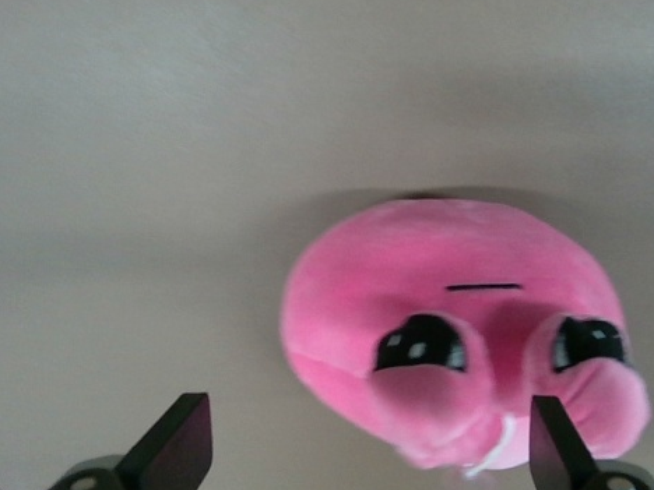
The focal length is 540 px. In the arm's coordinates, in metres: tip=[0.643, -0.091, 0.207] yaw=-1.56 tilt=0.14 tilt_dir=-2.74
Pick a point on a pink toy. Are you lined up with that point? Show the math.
Pink toy: pixel (432, 313)
Where the gripper would land: (370, 356)
Offset right in the picture: about 0.026 m
Offset up in the picture: about 0.011 m
Picture right, in the arm's axes = (cos(yaw), sin(yaw)) = (cos(-1.56), sin(-1.56)) = (0.011, -1.000)
Picture up, in the arm's axes = (-sin(yaw), cos(yaw)) = (1.000, 0.011)
Move = offset right * picture right + offset up * picture up = 0.026 * (0.011, -1.000) + 0.011 * (1.000, 0.011) = (0.011, -0.026) m
Goal = tip + move = (0.643, -0.091) + (0.011, -0.026) = (0.654, -0.117) m
Distance to move = sqrt(0.011^2 + (-0.026)^2) = 0.028 m
Lined up (within 0.02 m)? 0.028 >= 0.02, so no
